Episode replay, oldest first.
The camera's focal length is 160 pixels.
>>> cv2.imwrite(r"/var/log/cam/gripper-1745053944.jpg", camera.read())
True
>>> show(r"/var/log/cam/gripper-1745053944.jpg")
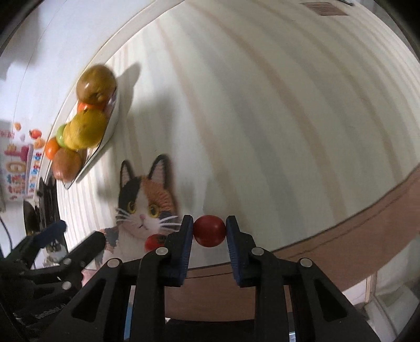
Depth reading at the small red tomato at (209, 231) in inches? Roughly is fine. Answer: 4
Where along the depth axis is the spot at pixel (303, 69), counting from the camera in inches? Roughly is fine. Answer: 4
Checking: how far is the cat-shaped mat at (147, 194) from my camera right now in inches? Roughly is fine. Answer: 7
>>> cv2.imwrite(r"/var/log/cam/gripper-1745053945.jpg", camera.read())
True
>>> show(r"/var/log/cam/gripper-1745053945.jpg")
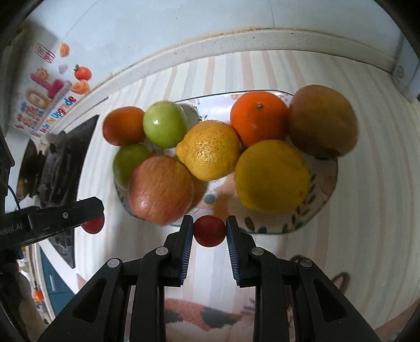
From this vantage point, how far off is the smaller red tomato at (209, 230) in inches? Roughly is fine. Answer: 4
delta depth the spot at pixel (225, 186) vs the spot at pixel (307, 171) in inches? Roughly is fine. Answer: 3
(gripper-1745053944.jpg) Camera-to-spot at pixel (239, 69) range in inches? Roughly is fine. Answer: 6
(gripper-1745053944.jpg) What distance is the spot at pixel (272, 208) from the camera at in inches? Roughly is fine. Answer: 5
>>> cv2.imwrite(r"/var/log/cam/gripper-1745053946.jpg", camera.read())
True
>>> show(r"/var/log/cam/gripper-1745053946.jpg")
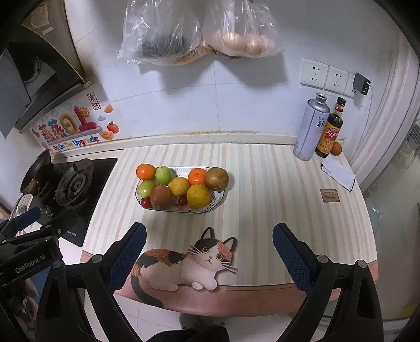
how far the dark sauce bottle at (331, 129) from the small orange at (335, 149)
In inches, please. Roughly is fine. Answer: 5
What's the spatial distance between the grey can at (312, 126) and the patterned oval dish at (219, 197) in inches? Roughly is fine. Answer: 14
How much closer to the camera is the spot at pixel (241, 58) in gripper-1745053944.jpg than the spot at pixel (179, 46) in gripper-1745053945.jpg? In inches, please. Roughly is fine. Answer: 4
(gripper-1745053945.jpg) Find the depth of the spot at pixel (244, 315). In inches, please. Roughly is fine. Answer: 5
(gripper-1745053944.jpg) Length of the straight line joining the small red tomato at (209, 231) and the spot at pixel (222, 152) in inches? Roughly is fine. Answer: 3
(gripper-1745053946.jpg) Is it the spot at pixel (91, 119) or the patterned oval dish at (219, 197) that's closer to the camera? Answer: patterned oval dish at (219, 197)
